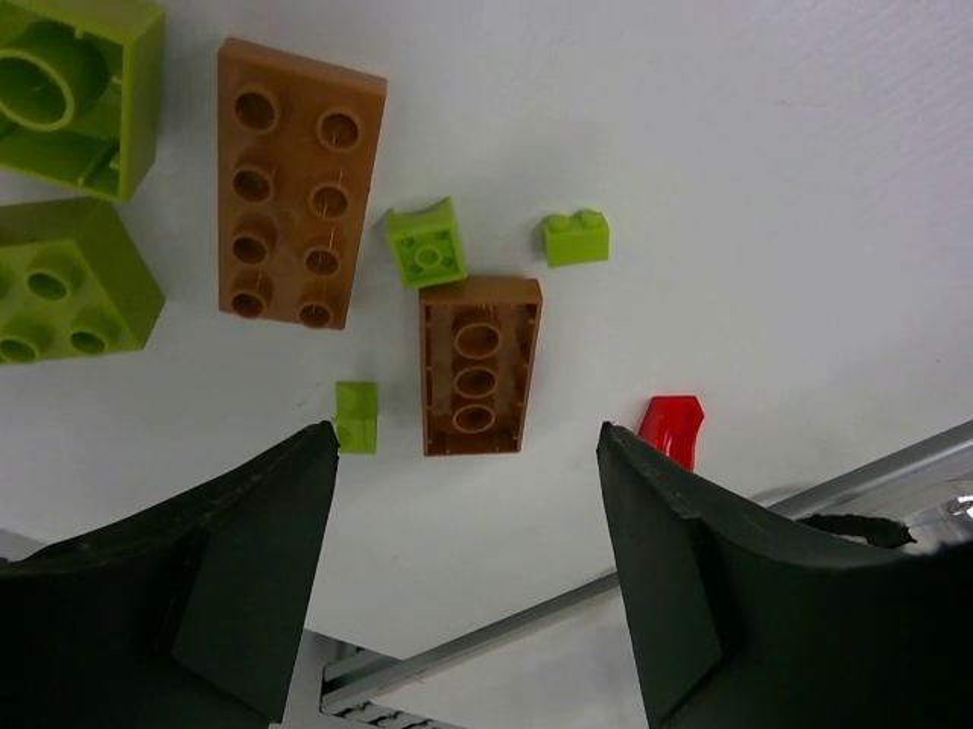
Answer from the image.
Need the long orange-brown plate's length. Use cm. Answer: 6.0 cm.
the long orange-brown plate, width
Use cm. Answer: 3.1 cm.
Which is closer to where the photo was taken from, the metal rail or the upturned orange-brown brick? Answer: The upturned orange-brown brick.
